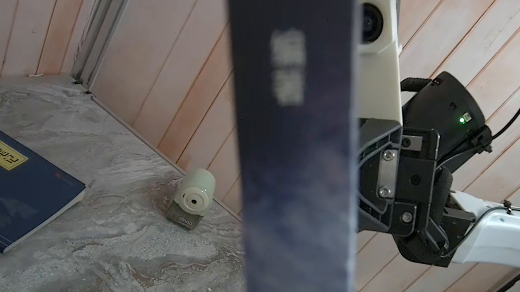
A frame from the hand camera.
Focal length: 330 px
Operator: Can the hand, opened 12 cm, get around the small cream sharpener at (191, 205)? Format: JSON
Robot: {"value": true}
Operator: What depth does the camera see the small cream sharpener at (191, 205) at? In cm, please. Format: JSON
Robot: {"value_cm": 53.8}
